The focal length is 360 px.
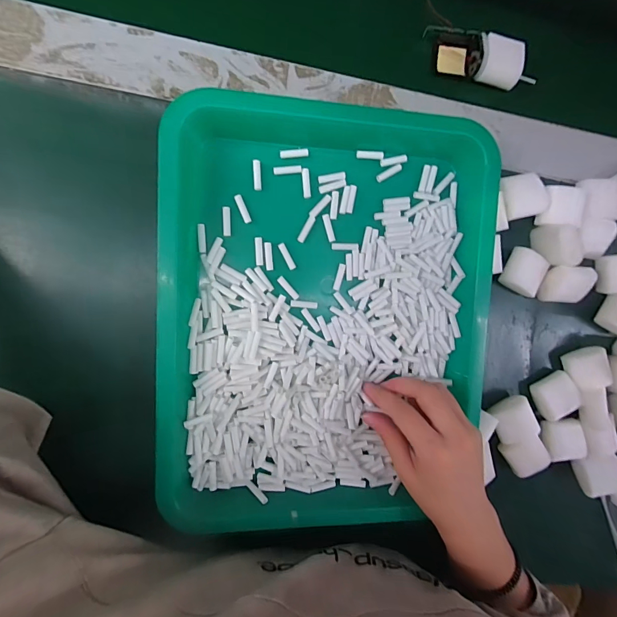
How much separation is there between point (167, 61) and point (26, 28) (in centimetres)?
9.9

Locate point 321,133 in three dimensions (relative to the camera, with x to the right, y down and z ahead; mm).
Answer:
(11, -143, 293)

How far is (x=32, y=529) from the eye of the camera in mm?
200

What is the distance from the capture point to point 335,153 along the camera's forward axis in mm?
295

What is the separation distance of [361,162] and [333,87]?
66 millimetres

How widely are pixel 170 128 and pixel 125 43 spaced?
0.088 meters

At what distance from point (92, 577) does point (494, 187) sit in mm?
388

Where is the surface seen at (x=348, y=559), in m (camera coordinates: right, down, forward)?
(0.031, 0.196, 0.279)

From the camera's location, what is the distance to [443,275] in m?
0.313

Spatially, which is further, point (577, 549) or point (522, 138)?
point (577, 549)

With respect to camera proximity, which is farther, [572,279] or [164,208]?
[572,279]

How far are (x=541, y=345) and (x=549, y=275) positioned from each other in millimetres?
71

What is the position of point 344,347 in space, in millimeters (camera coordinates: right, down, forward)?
(31, 33, 303)

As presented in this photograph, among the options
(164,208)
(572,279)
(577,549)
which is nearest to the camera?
(164,208)

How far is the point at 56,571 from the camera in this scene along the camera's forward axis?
197mm

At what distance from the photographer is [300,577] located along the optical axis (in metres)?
0.249

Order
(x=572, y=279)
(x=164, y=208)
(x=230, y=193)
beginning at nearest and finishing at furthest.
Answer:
(x=164, y=208) → (x=230, y=193) → (x=572, y=279)

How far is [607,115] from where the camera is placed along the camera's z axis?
3.227 feet

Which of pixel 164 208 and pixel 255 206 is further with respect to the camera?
pixel 255 206

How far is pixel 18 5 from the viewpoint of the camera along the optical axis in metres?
0.259

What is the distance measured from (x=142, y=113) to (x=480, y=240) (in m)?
0.284

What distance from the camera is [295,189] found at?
0.292 m

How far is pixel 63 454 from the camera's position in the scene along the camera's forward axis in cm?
27.5
